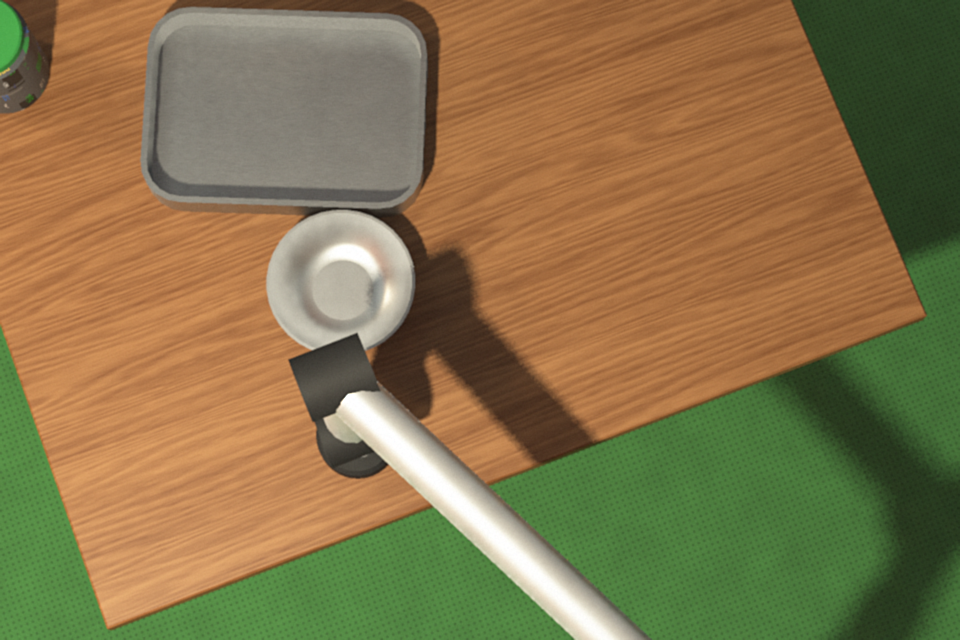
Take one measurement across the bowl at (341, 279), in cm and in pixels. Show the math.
Physical span ≈ 14.9 cm
Edge pixels: (267, 278), (414, 281)
Apparent span = √((414 - 267)² + (281 - 278)²) = 147 px
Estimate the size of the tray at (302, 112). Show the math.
Physical span ≈ 28.9 cm
Edge pixels: (144, 107), (425, 117)
Apparent span = √((425 - 144)² + (117 - 107)²) = 281 px
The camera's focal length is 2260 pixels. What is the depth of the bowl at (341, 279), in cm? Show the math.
Distance from the camera = focal length × physical span / apparent span = 2260 × 14.9 / 147 = 229.1 cm
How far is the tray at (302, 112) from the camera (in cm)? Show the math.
Distance from the camera = focal length × physical span / apparent span = 2260 × 28.9 / 281 = 232.4 cm
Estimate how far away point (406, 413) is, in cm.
205.5
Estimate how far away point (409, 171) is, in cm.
234.8
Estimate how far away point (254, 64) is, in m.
2.37
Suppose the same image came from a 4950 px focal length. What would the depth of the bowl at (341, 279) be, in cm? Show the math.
Distance from the camera = focal length × physical span / apparent span = 4950 × 14.9 / 147 = 501.7 cm
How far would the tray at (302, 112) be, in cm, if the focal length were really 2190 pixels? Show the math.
Distance from the camera = focal length × physical span / apparent span = 2190 × 28.9 / 281 = 225.2 cm
